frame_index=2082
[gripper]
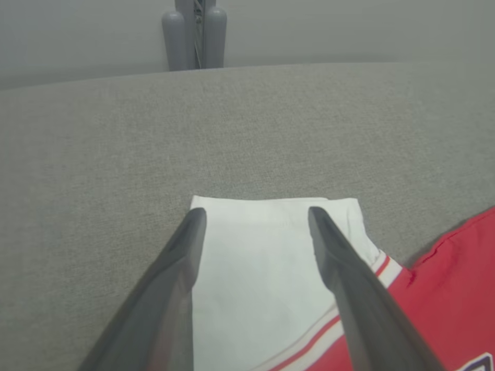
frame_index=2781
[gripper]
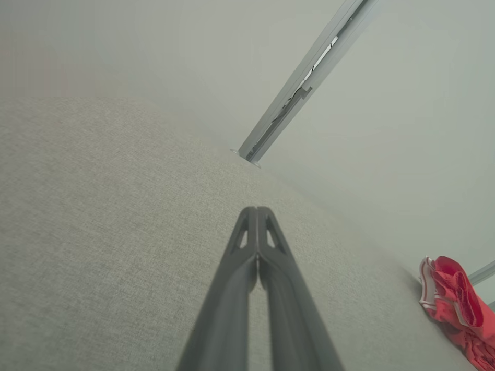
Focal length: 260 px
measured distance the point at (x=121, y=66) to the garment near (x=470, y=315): 35.0 inches
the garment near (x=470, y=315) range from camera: 14.3 inches
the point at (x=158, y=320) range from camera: 6.7 inches
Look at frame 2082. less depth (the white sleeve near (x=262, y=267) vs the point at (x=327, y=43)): The white sleeve near (x=262, y=267)
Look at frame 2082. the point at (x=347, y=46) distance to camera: 23.5 inches
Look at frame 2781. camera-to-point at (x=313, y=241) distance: 14.1 inches
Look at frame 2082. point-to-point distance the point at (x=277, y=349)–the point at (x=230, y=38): 21.4 inches
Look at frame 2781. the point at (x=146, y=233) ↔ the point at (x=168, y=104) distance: 22.3 inches
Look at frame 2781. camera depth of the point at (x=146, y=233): 8.3 inches
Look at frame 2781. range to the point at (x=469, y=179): 28.8 inches
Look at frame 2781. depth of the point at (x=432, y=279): 17.8 inches
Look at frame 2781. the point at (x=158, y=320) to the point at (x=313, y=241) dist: 9.7 inches
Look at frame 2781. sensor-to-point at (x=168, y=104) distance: 27.7 inches
